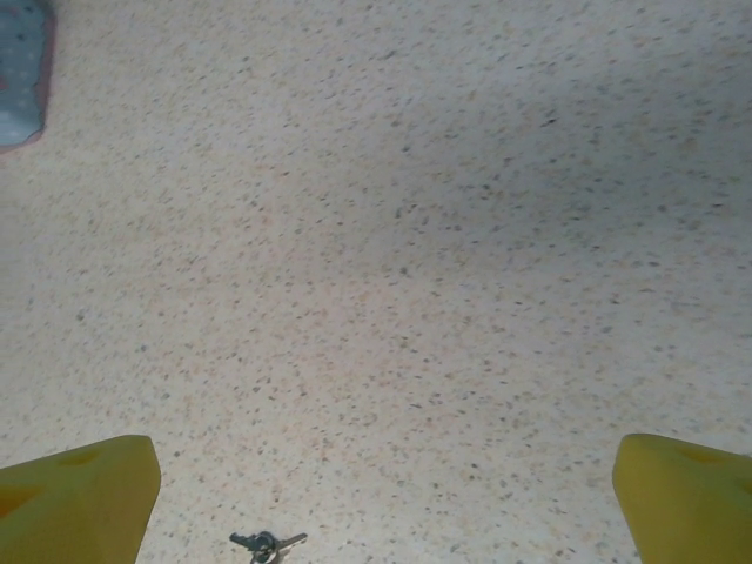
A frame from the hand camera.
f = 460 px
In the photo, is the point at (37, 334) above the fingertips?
yes

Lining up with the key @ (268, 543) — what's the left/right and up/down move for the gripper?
6.1 cm to the left; 16.3 cm down

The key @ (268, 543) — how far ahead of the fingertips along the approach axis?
9.2 cm

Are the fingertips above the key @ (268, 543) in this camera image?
yes

